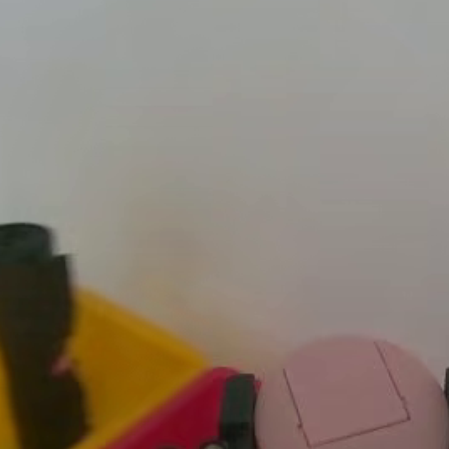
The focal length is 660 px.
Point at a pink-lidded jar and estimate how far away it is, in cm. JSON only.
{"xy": [350, 414], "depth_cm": 15.4}
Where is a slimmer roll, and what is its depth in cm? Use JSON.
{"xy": [24, 273], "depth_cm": 28.9}
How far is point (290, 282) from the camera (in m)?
0.400
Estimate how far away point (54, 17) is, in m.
0.419
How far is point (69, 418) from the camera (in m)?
0.343
